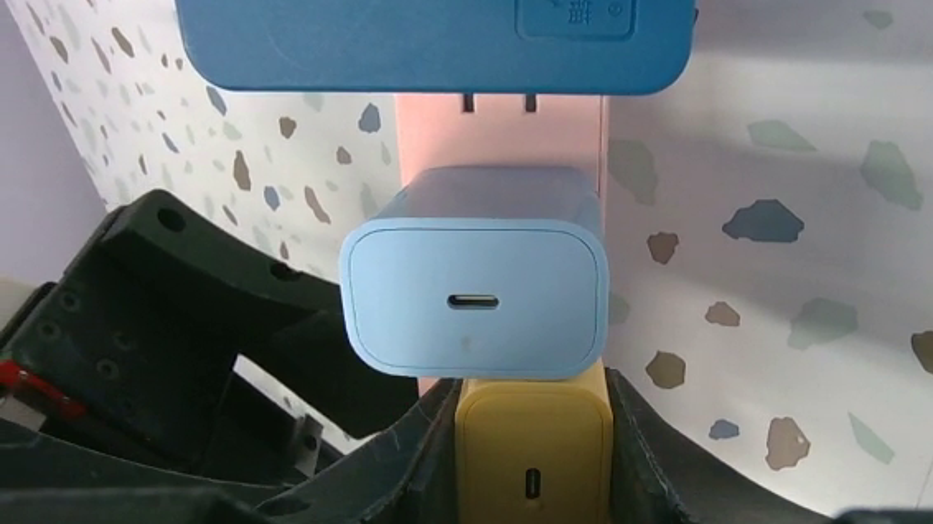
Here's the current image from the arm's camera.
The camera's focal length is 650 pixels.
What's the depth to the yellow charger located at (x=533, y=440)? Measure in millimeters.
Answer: around 113 millimeters
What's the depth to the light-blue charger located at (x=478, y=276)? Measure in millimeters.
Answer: around 101 millimeters
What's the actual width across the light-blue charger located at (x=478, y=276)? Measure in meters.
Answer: around 0.042 meters
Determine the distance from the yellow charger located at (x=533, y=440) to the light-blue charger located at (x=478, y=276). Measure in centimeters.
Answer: around 3.2 centimeters
